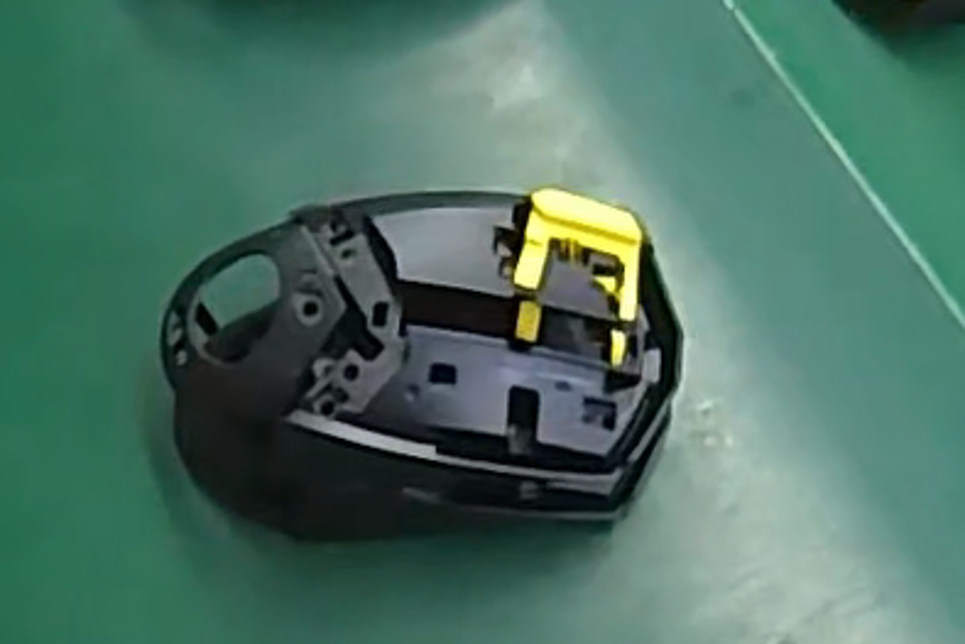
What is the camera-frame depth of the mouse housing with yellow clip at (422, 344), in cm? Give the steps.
Edge pixels: (164, 380), (683, 340)
Real span across the line of sight: about 12.5 cm
Span in pixels = sqrt((683 - 164)^2 + (380 - 340)^2) = 521 px
Focal length: about 1430 px
Depth = focal length * real span / span in pixels = 1430 * 12.5 / 521 = 34.3 cm
